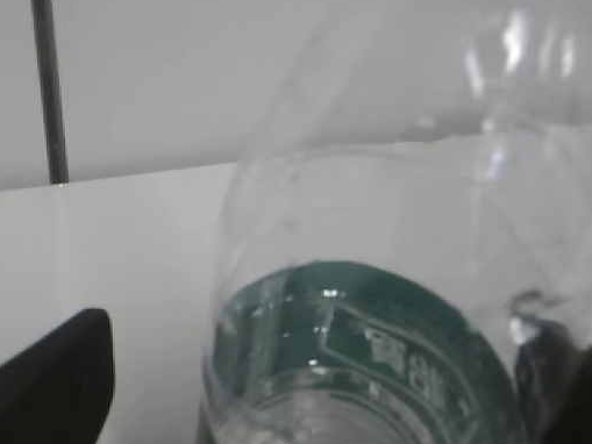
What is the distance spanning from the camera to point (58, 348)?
0.328 ft

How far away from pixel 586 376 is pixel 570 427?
0.012 meters

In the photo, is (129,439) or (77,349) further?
(129,439)

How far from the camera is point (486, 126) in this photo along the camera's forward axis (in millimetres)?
402

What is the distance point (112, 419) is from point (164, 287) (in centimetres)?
6.1

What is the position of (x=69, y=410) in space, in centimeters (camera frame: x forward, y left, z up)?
(10.3, 3.9, -3.3)

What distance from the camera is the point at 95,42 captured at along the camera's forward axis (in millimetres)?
259

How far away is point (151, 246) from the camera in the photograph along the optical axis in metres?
0.254

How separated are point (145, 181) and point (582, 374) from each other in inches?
9.55

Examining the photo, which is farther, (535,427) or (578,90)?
(578,90)

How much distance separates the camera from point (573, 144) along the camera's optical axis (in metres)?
0.407

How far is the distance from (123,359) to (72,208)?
9.9 centimetres

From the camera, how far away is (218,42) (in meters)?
0.285

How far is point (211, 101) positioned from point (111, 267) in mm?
110

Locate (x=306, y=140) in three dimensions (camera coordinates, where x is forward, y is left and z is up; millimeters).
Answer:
(352, -6, 51)

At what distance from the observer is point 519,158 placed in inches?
15.12

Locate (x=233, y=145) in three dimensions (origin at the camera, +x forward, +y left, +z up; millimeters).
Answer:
(330, 36, 44)

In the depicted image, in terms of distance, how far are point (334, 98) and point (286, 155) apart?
46mm

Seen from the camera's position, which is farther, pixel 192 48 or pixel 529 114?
pixel 529 114

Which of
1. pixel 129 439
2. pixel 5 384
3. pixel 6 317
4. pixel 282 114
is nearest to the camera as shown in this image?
pixel 5 384

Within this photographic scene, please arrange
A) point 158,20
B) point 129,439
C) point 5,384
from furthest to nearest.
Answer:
point 158,20
point 129,439
point 5,384

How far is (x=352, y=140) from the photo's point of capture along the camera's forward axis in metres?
0.367

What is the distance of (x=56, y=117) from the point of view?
0.276 metres
